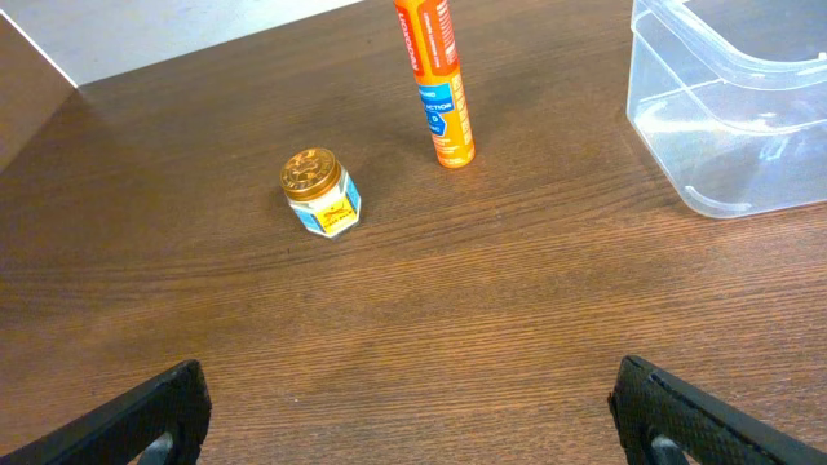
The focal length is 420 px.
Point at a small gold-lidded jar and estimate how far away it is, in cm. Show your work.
Location: (317, 182)
Opposite edges: (298, 154), (343, 230)
Size in the image = sqrt((343 - 298)^2 + (230 - 154)^2) = 88 px
True size ≈ 5.8 cm
Distance = focal length * true size / size in the image = 420 * 5.8 / 88 = 27.7 cm
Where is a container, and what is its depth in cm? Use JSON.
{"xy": [420, 32], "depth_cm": 22.8}
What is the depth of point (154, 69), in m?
0.591
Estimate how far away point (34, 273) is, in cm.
36.1
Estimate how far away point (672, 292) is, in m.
0.211
